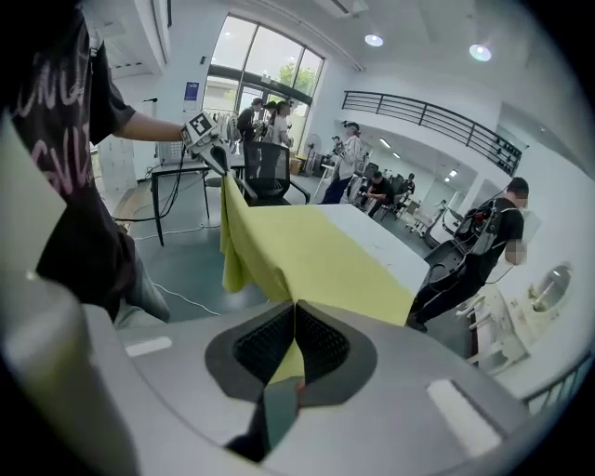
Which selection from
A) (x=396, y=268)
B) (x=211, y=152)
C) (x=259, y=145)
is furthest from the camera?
(x=259, y=145)

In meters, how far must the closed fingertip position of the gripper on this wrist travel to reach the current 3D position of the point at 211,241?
1.620

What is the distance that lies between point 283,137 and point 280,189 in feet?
4.010

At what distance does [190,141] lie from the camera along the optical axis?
303 mm

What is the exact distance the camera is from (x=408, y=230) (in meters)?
3.227

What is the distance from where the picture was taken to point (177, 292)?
89.6cm

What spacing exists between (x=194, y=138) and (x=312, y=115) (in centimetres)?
548.7

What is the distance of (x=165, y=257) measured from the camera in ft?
3.569

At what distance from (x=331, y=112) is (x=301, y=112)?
1.161 meters

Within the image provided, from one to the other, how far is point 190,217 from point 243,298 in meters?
1.412

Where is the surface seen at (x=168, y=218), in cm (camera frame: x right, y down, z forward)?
(-171.9, -17.6, 150.6)

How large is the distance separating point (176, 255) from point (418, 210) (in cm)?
487.3

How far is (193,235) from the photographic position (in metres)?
1.422

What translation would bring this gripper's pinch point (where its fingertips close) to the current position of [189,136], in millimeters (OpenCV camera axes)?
(-289, -317, 180)

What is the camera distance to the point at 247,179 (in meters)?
1.184

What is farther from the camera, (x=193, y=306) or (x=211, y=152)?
(x=193, y=306)

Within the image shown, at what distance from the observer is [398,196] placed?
9.459 ft

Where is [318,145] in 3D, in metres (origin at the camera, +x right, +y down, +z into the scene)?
(0.741, -3.009, 4.437)

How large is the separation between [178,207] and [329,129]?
566.2 centimetres

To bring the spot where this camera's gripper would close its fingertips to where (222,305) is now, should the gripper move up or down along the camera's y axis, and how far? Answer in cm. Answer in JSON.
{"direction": "down", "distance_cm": 50.8}

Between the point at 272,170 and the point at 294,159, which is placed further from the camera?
the point at 294,159

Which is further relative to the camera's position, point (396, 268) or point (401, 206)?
point (401, 206)

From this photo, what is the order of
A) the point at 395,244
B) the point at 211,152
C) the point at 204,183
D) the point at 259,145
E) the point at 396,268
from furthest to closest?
1. the point at 204,183
2. the point at 259,145
3. the point at 395,244
4. the point at 396,268
5. the point at 211,152

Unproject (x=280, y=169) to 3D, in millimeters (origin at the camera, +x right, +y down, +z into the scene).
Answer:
(-171, -635, 1364)

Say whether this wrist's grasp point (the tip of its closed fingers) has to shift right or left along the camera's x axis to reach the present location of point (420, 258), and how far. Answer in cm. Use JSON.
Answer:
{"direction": "right", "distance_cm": 73.8}

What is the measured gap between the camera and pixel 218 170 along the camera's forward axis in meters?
0.376

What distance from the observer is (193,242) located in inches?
53.04
